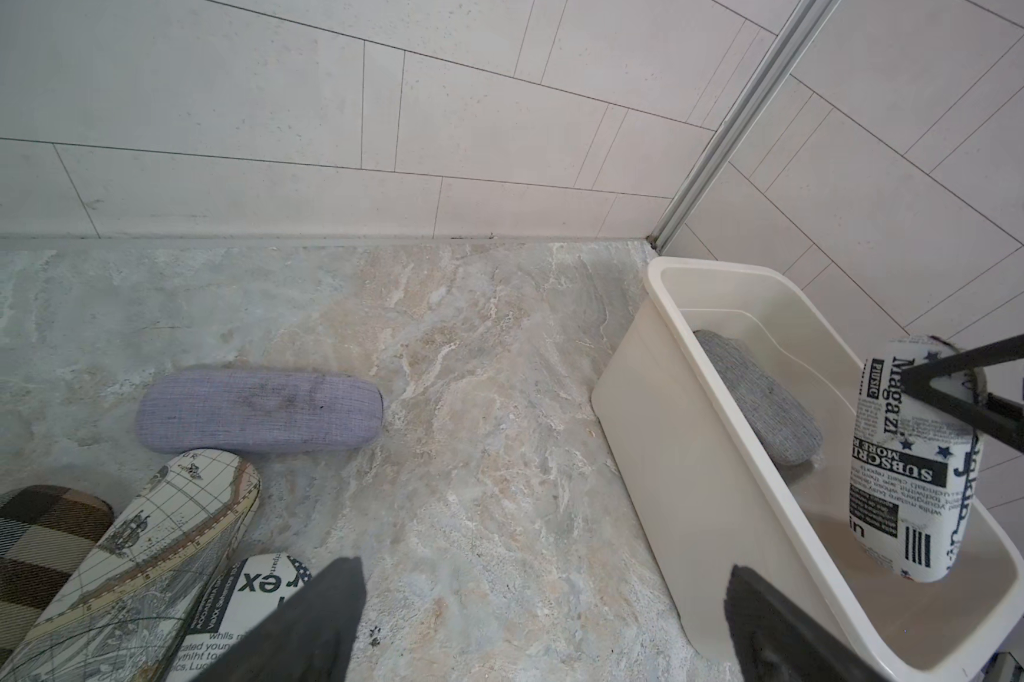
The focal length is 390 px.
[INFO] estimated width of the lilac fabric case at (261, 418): 6 centimeters
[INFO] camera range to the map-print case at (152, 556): 22 centimeters
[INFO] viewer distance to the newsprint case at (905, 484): 28 centimeters
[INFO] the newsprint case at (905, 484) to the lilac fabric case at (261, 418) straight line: 46 centimeters
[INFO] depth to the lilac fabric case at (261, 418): 29 centimeters
